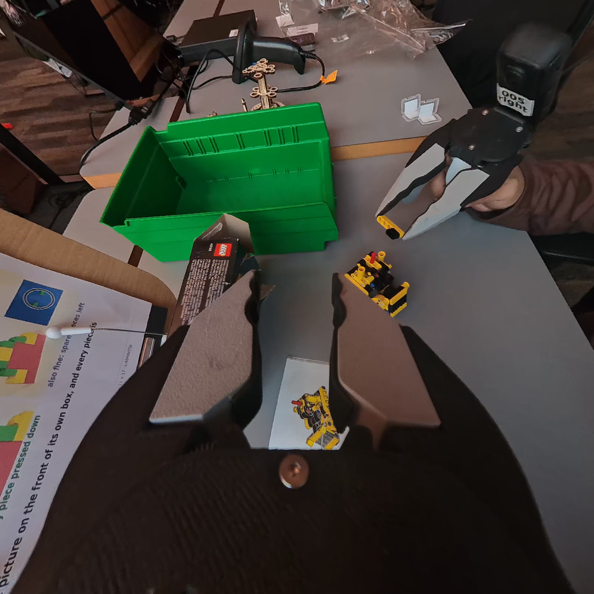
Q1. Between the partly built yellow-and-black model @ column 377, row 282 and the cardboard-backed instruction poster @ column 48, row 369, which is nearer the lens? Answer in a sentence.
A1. Comparing the cardboard-backed instruction poster @ column 48, row 369 with the partly built yellow-and-black model @ column 377, row 282, the nearer to the camera is the cardboard-backed instruction poster.

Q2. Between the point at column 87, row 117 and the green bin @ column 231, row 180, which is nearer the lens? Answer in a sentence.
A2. Comparing the green bin @ column 231, row 180 with the point at column 87, row 117, the nearer to the camera is the green bin @ column 231, row 180.

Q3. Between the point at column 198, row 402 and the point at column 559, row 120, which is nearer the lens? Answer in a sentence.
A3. Comparing the point at column 559, row 120 with the point at column 198, row 402, the nearer to the camera is the point at column 198, row 402.

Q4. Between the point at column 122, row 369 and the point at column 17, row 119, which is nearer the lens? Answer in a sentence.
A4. Comparing the point at column 17, row 119 with the point at column 122, row 369, the nearer to the camera is the point at column 122, row 369.

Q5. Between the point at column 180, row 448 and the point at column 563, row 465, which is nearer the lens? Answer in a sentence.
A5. Comparing the point at column 563, row 465 with the point at column 180, row 448, the nearer to the camera is the point at column 180, row 448.

